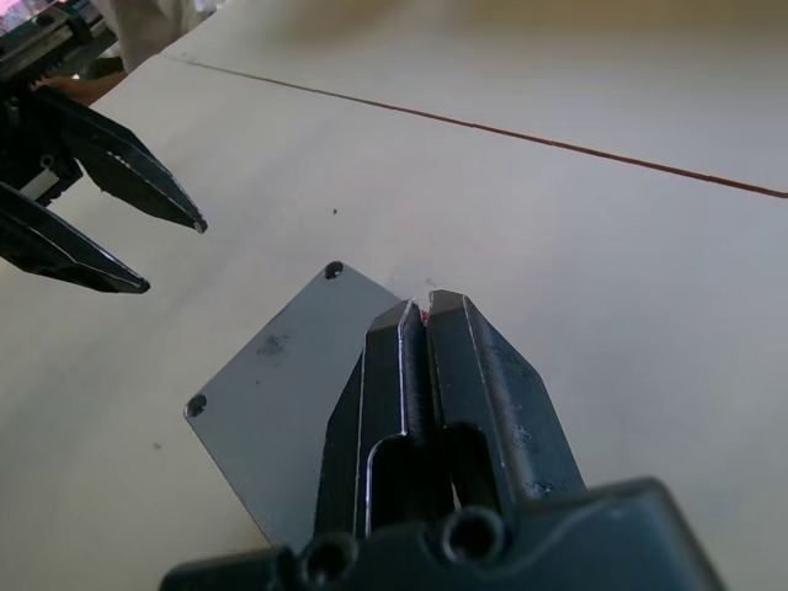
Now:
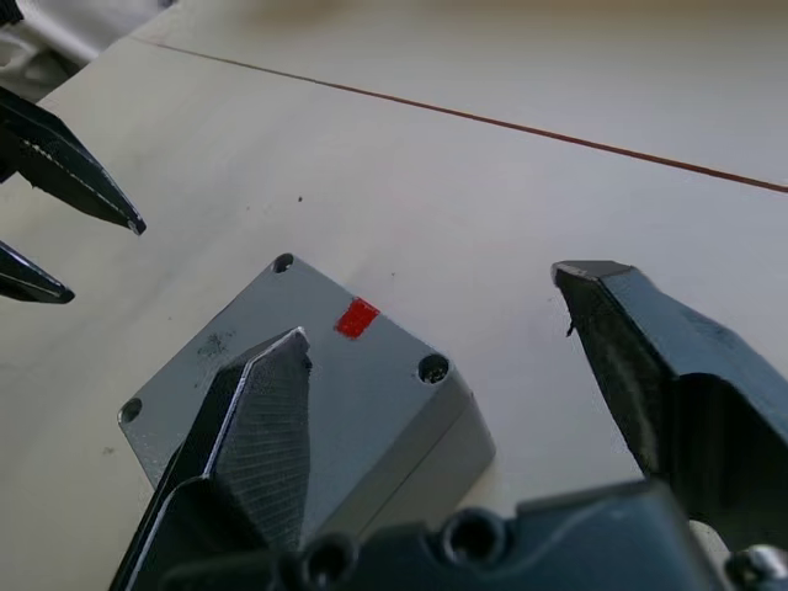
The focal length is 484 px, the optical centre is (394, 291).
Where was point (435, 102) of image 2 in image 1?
[458, 117]
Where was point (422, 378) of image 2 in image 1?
moved
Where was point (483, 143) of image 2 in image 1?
[504, 154]
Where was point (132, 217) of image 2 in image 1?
[197, 218]
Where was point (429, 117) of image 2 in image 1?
[453, 131]
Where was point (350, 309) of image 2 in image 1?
moved
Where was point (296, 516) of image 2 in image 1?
on the gripper
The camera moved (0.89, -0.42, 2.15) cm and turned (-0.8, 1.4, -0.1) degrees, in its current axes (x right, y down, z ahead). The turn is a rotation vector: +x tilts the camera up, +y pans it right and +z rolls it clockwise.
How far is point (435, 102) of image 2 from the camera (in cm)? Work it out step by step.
In image 1: (458, 117)
Lens distortion: small
Without the rotation = (458, 117) rotated by (0.8, -1.4, 0.1) degrees = (447, 110)
Parallax in x = 447 - 435 = 12 px
Pixels from centre = 447 - 394 = 53 px
Depth = (focal length × move right - pixels from centre × move ahead) / parallax = (484 × 0.89 - 53 × 2.15) / 12 = (430.76 - 113.95) / 12 = 316.81 / 12 = 26.4 cm
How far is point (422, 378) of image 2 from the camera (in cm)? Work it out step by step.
In image 1: it moved, so can't triangulate
Estimated depth ≈ 11.3 cm
